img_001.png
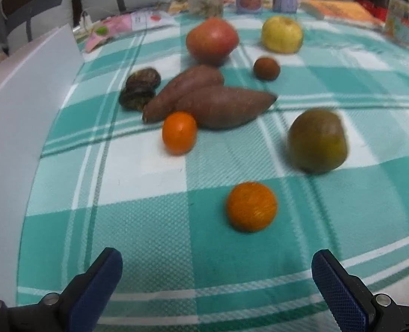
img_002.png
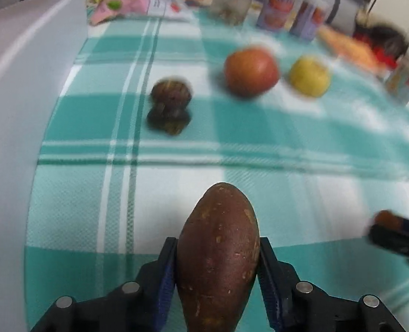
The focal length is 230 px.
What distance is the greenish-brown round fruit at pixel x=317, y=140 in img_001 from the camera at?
14.1 centimetres
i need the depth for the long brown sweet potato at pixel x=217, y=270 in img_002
8.7 centimetres
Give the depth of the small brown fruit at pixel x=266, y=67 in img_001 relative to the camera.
23.9 centimetres
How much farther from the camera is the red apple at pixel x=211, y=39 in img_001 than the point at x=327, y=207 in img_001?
9.8 centimetres
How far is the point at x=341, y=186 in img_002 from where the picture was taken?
22.5 centimetres
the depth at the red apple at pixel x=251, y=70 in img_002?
23.4 centimetres
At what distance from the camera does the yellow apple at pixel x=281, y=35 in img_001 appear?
27.3 centimetres
